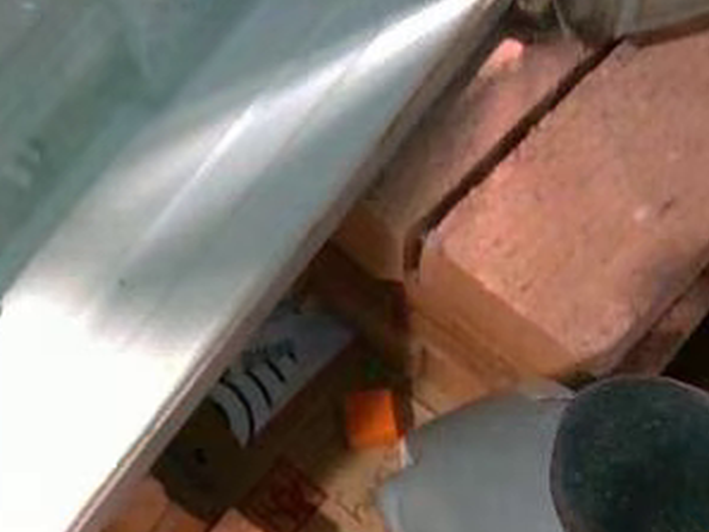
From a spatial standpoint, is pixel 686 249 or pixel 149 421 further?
pixel 686 249

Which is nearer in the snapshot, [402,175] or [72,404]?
[72,404]

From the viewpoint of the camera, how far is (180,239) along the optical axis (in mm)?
387

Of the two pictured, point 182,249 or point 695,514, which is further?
point 182,249

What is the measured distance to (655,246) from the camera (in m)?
0.428

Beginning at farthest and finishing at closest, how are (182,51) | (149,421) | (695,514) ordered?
(182,51)
(149,421)
(695,514)

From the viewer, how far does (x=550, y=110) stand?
0.464 meters

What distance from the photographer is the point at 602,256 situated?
427 millimetres

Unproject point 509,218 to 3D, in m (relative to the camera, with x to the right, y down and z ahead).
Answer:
(0.065, -0.020, 0.437)

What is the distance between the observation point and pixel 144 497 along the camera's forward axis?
17.02 inches

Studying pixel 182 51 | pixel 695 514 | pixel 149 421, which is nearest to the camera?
pixel 695 514

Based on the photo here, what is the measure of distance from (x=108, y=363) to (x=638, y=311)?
0.708 ft

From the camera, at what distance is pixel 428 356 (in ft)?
1.804

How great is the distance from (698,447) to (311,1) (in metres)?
0.377

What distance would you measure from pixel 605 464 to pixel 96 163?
344 millimetres

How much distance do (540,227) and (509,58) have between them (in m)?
0.085

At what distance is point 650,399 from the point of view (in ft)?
0.302

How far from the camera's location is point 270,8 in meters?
0.432

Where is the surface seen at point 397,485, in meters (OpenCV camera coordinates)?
(0.011, 0.059, 0.264)

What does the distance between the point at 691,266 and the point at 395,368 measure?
21.5 cm

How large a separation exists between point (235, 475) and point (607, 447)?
0.505 m

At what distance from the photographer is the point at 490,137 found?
1.480 feet

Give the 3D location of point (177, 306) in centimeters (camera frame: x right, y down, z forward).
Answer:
(-6.9, 1.6, 37.5)
